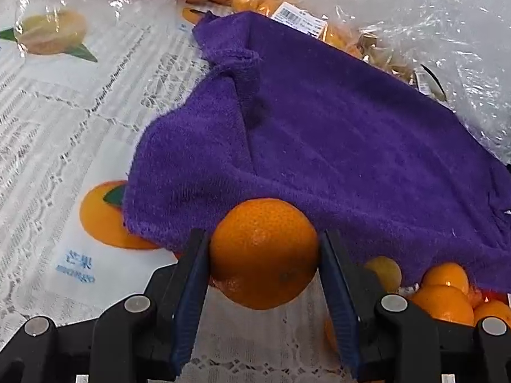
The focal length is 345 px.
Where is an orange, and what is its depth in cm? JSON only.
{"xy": [263, 252], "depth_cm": 10.6}
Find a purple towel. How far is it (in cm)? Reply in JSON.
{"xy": [325, 143], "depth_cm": 25.7}
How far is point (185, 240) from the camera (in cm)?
14.7
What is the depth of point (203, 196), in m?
0.148
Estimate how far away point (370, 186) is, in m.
0.243
